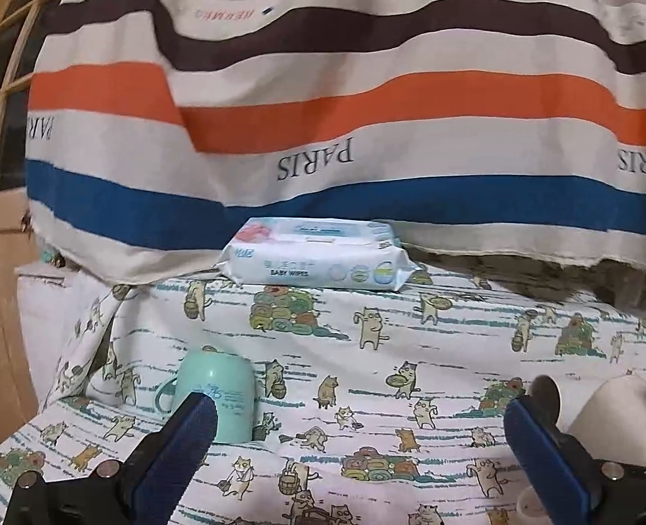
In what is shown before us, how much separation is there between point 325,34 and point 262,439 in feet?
1.59

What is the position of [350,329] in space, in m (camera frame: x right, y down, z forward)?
(0.031, 0.076, 0.379)

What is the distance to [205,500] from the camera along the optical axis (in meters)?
0.23

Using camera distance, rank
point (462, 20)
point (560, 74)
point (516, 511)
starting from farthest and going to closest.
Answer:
point (462, 20)
point (560, 74)
point (516, 511)

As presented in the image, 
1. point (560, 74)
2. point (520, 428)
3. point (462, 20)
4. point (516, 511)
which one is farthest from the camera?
point (462, 20)

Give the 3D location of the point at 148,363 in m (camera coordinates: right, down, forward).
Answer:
(-0.227, 0.123, 0.383)

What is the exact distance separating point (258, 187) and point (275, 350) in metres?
0.22

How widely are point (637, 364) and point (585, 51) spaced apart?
0.50m

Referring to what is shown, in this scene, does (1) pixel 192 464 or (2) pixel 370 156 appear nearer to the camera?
(1) pixel 192 464

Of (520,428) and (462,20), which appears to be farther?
(462,20)

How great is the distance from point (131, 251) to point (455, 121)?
42.0 centimetres

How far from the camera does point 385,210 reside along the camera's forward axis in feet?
1.46

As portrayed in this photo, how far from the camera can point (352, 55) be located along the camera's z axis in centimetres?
40.5

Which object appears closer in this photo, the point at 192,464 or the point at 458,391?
the point at 192,464

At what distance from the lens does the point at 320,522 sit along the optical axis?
0.21 metres

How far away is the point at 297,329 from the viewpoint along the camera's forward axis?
37.4cm

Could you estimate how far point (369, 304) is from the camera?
372 mm

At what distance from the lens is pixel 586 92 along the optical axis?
304 millimetres

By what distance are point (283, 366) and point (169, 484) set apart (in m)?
0.33

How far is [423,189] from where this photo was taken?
41.7 cm

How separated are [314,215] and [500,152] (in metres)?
0.26

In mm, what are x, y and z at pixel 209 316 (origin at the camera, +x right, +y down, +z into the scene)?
(-129, 58, 369)

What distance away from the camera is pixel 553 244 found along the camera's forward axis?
1.147ft
